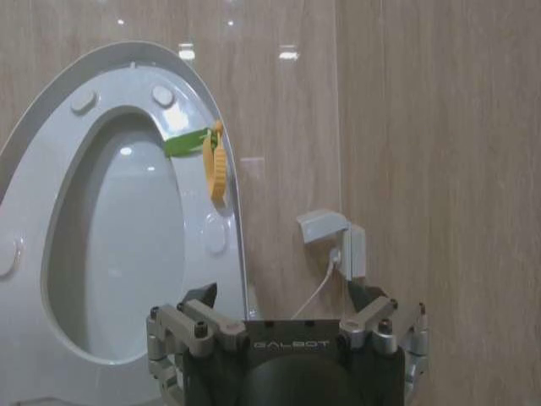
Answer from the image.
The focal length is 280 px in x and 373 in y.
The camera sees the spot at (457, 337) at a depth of 0.39 m.
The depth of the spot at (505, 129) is 0.31 m.
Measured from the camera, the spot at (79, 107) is 0.45 m away.
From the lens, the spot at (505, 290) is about 0.32 m away.
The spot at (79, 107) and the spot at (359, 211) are 0.61 m apart.
